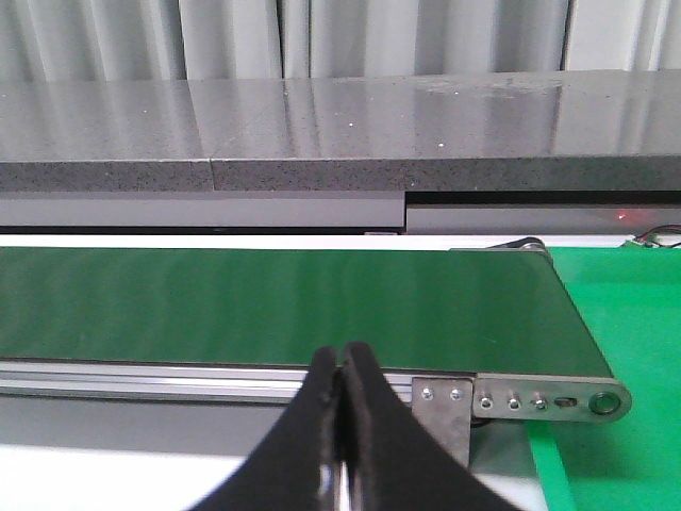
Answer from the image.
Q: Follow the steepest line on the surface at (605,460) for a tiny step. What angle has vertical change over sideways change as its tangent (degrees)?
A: 0
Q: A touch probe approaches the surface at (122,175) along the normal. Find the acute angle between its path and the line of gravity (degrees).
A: 88
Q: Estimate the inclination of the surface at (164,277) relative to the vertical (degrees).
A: 88
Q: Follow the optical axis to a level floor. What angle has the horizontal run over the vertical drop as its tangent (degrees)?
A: 63
